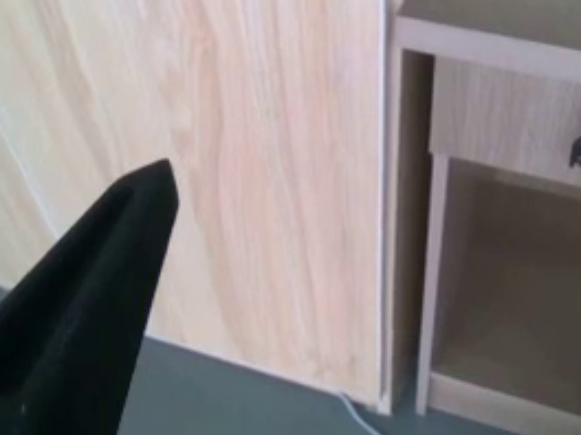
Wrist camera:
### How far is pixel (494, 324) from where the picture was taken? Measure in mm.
Roughly 1019 mm.

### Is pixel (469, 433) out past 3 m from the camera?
No.

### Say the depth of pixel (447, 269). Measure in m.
Roughly 0.862 m.

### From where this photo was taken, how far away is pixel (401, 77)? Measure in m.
Roughly 0.578 m.

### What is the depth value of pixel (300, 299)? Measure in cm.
Roughly 88.4 cm.

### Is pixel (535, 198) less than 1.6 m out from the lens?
Yes.

